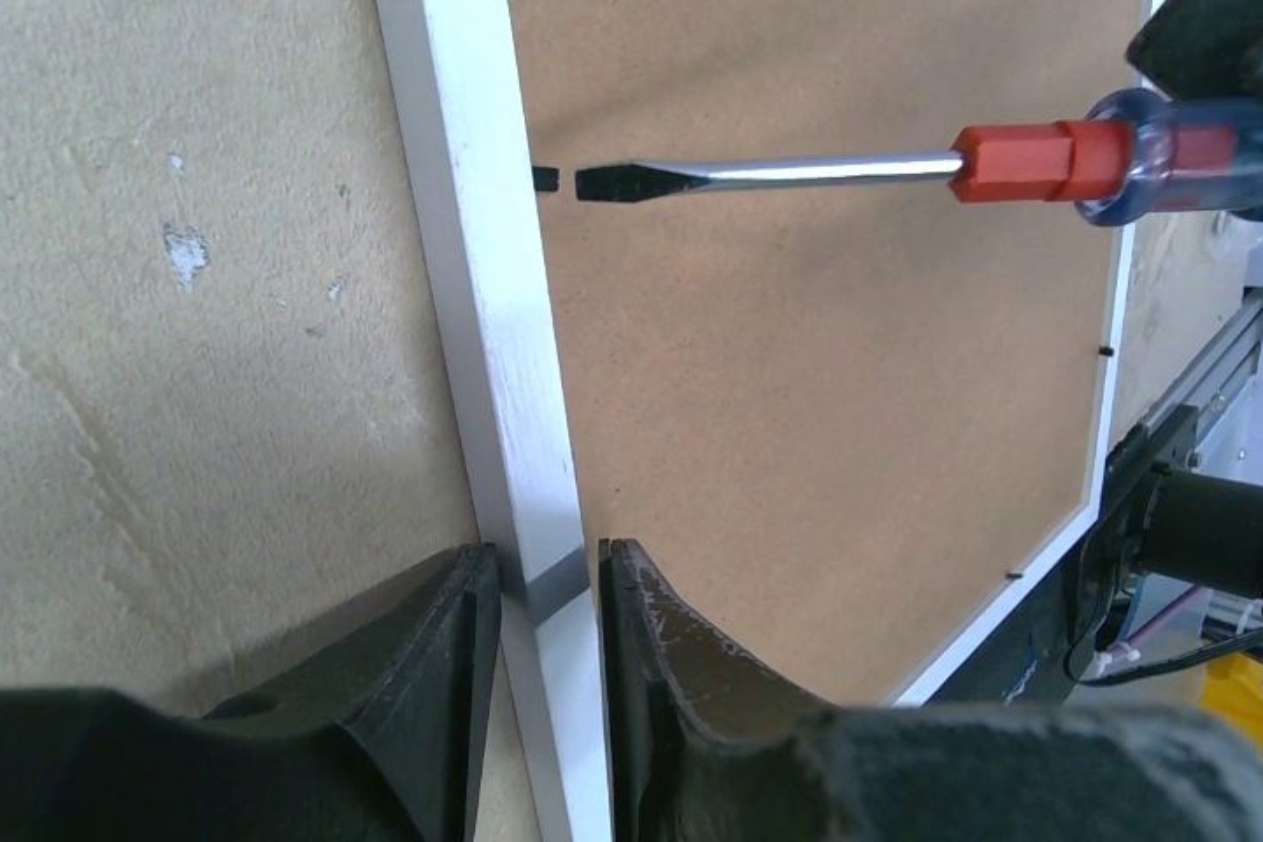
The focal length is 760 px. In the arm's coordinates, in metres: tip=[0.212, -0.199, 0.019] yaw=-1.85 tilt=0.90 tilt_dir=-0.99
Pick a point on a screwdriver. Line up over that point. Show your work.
Screwdriver: pixel (1155, 153)
Going straight down, the gripper lands at: (550, 555)
Offset right in the image ≈ 0.052 m
Offset up in the image ≈ 0.072 m
Image right, in the arm's axes = (cos(yaw), sin(yaw)) = (cos(-1.85), sin(-1.85)) = (-0.276, -0.961)
Image up, in the arm's axes = (-sin(yaw), cos(yaw)) = (0.961, -0.276)
Move = offset right · image right + offset up · image up = 0.052 · (-0.276, -0.961) + 0.072 · (0.961, -0.276) = (0.055, -0.070) m
New position = tip + move = (0.212, -0.199) + (0.055, -0.070) = (0.267, -0.269) m
Distance to move = √(0.055² + (-0.070)²) = 0.089 m
Lined up before the move (within 0.02 m)? 0.089 ≥ 0.02, so no
